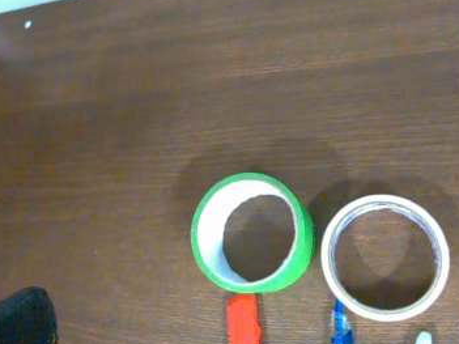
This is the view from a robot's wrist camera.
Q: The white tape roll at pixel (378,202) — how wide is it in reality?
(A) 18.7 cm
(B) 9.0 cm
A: (B) 9.0 cm
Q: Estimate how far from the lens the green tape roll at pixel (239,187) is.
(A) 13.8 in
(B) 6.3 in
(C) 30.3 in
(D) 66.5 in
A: (A) 13.8 in
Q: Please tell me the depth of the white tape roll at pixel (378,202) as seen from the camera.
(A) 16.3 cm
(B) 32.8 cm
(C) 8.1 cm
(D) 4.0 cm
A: (B) 32.8 cm
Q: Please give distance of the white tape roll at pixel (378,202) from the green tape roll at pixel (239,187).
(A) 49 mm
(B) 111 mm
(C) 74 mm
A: (B) 111 mm
